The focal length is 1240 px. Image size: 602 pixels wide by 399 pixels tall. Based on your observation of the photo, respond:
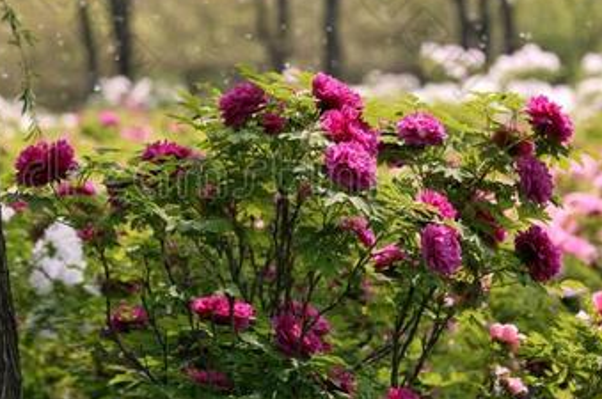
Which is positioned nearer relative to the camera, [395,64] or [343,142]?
[343,142]

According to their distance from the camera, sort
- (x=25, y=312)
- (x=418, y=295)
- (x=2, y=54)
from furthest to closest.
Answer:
(x=2, y=54)
(x=25, y=312)
(x=418, y=295)

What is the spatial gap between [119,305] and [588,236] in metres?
3.54

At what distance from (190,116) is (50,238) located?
60.1 inches

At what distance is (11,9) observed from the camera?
11.4ft

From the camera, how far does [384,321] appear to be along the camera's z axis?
3932 mm

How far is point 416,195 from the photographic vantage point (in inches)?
128

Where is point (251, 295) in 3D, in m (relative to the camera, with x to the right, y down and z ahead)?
(-0.14, 0.27, 3.46)

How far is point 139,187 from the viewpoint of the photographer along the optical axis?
327 centimetres

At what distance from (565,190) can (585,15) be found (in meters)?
23.1

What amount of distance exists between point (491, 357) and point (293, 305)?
2.22ft

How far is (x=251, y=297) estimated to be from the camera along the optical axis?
11.3 feet

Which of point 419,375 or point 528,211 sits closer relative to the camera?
point 528,211

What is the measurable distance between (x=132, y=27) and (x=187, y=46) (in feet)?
12.4

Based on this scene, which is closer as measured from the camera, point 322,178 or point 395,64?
point 322,178

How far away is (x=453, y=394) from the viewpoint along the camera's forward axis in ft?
14.2

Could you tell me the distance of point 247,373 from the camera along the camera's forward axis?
3.18 metres

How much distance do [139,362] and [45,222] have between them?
1.59 metres

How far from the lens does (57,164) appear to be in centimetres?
322

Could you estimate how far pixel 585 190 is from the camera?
27.7 ft

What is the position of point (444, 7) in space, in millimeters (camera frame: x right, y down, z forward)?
(3923, -5238, 34084)

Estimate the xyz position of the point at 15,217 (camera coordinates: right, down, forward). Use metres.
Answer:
(-1.12, 0.07, 4.85)

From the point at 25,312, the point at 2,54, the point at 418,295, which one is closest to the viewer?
the point at 418,295
